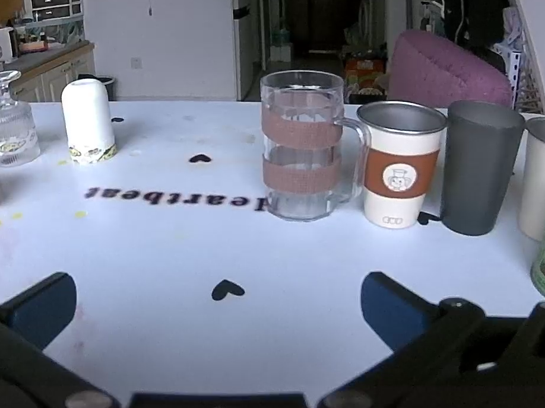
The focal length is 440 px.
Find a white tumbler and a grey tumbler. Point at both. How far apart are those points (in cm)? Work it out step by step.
White tumbler: pixel (85, 104), depth ≈ 50.9 cm
Grey tumbler: pixel (484, 133), depth ≈ 30.6 cm
Offset in the image plane ≈ 37.5 cm
Depth offset = 50.9 − 30.6 = 20.3 cm
Distance = √(offset in the image plane² + depth offset²) = √(37.5² + 20.3²) = 42.6 cm
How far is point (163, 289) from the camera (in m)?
0.320
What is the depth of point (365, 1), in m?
3.561
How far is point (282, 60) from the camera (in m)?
4.100
